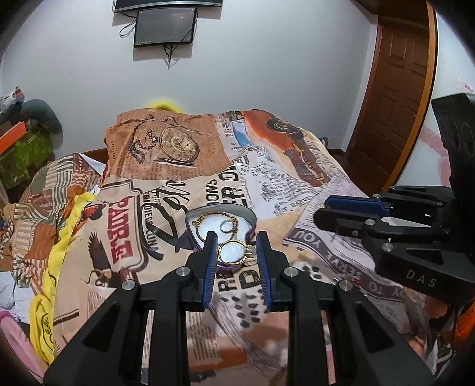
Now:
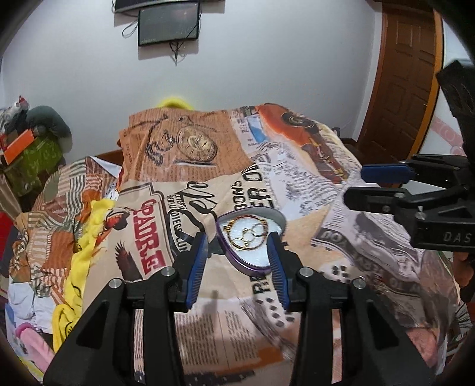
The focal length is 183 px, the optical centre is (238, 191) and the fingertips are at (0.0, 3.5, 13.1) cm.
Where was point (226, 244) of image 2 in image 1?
[193, 239]
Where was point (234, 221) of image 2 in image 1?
[204, 217]
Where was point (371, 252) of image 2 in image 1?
[348, 254]
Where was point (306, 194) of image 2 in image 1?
[282, 195]
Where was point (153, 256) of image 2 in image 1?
[122, 246]
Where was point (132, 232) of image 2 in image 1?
[105, 223]
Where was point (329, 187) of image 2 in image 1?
[307, 189]
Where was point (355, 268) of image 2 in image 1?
[329, 270]
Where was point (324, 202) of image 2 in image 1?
[299, 202]
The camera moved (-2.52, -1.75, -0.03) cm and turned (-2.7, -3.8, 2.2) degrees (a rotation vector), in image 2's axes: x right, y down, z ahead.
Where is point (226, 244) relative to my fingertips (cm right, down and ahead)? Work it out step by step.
Same point in image 1: (193, 239)
Lens distortion: too large to triangulate
Depth by eye ~ 23.4 cm
Right of the camera ~ -1.5 cm
Down from the camera ~ 7.0 cm
Offset = (right, down, depth) - fingertips = (-1.5, 7.0, 23.4) - (0.0, 3.5, 13.1) = (-1.5, 3.5, 10.3) cm
Is that point where the fingertips would close? no
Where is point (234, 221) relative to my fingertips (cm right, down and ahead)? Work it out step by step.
Same point in image 1: (204, 217)
Lens distortion: small
Corrected for the turn = (204, 217) rotated by (2.7, 3.8, -2.2) degrees = (217, 209)
Parallax in x = 217 - 234 = -17 px
Pixels from centre = 217 - 238 = -21 px
Depth = (focal length * move right - pixels from centre * move ahead) / parallax = (183 * (-2.52) - (-21) * (-0.03)) / (-17) = (-461.16 - 0.63) / (-17) = -461.79 / (-17) = 27.2 cm
Right of the camera ~ -0.5 cm
Down from the camera ~ 4.6 cm
Offset = (right, down, depth) - fingertips = (-0.5, 4.6, 27.2) - (0.0, 3.5, 13.1) = (-0.5, 1.1, 14.1) cm
Is that point where the fingertips would close? no
